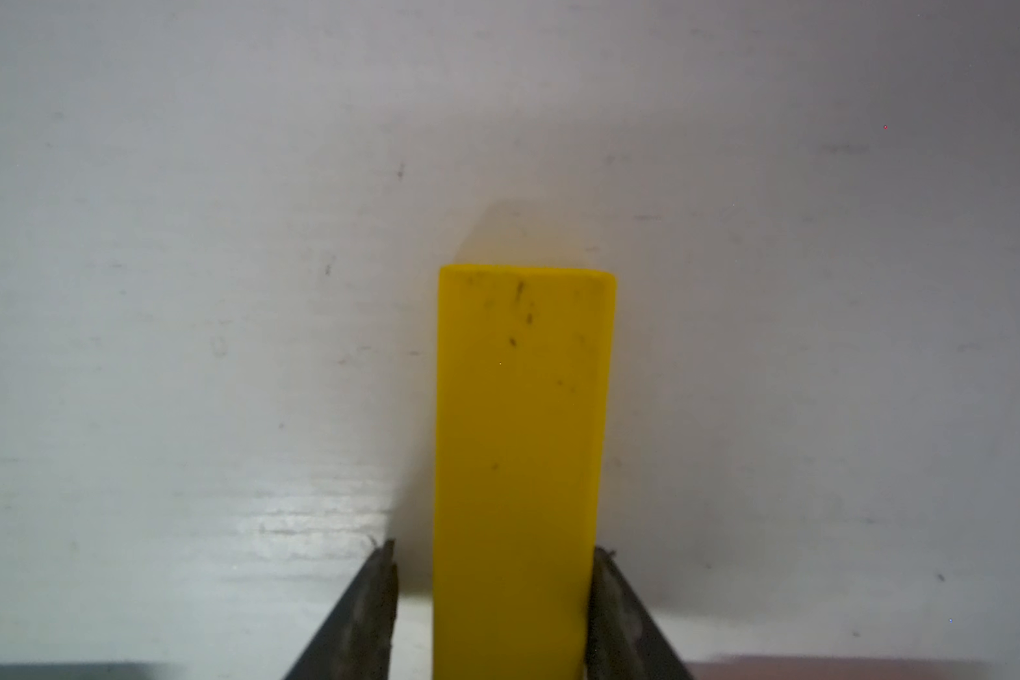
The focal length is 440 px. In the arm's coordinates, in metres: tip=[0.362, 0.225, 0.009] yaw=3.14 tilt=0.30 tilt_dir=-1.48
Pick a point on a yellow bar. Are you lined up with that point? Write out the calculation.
Yellow bar: pixel (524, 319)
Where the gripper would land: (496, 578)
Offset right in the picture ≈ 0.003 m
Offset up in the picture ≈ 0.054 m
Picture right, in the arm's axes = (cos(yaw), sin(yaw)) = (cos(3.14), sin(3.14)) = (-1.000, 0.002)
Picture up, in the arm's axes = (-sin(yaw), cos(yaw)) = (-0.002, -1.000)
Move = offset right * picture right + offset up * picture up = 0.003 * (-1.000, 0.002) + 0.054 * (-0.002, -1.000) = (-0.003, -0.054) m
New position = tip + move = (0.362, 0.225) + (-0.003, -0.054) = (0.359, 0.171) m
Distance to move = sqrt((-0.003)^2 + (-0.054)^2) = 0.054 m
Lined up (within 0.02 m)? 0.054 >= 0.02, so no
